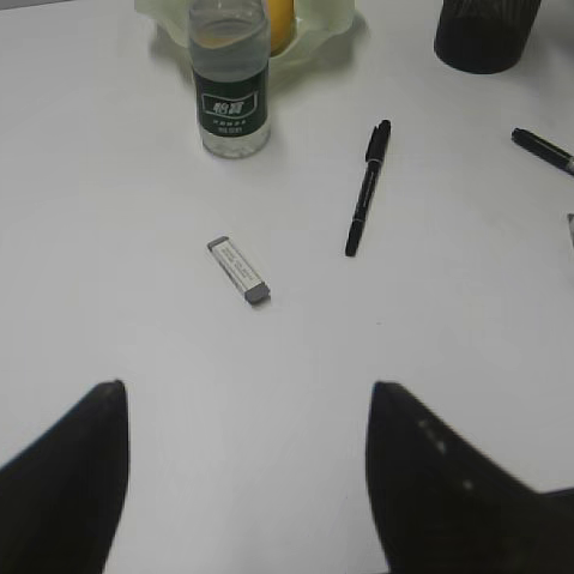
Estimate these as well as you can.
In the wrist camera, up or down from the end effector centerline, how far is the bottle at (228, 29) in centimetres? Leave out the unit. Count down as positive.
-7.8
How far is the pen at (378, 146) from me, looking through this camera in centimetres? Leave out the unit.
47.1
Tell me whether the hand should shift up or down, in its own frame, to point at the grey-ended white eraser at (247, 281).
down
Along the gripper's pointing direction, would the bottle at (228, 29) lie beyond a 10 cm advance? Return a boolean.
True
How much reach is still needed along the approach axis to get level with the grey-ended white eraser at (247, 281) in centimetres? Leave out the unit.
26.8
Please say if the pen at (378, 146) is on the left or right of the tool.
right
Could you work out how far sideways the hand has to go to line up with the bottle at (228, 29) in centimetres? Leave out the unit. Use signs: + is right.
-0.8
